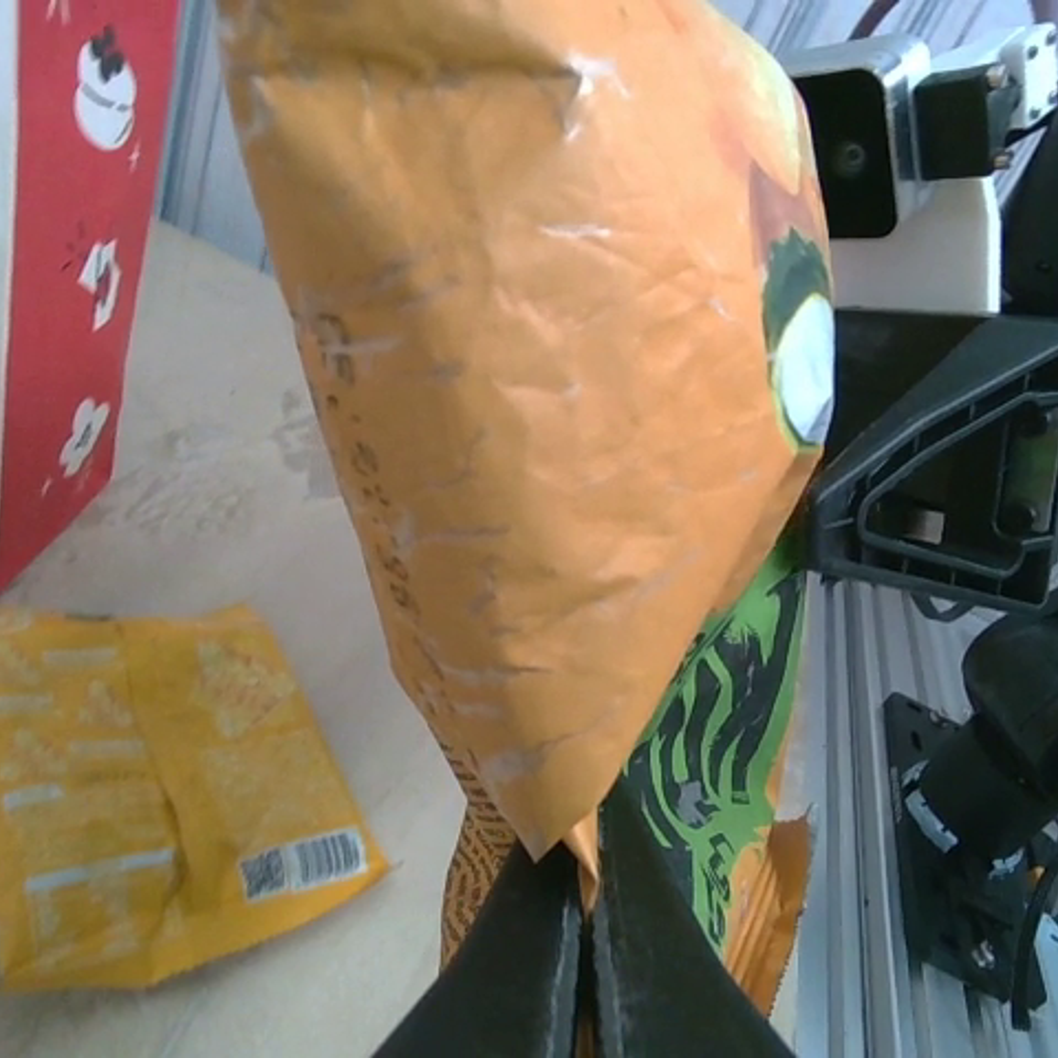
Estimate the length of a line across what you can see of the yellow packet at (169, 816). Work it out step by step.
Actual size ≈ 12.7 cm
Edges: (127, 620), (202, 962)
Size in pixels = √((202 - 127)² + (962 - 620)²) = 350 px
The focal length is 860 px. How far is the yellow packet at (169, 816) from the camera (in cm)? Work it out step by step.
Distance from the camera = focal length × actual size / size in pixels = 860 × 12.7 / 350 = 31.2 cm
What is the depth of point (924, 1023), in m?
0.375
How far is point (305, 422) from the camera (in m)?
0.559
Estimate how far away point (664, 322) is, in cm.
6.4
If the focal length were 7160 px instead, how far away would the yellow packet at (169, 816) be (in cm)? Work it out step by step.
Distance from the camera = focal length × actual size / size in pixels = 7160 × 12.7 / 350 = 259.8 cm
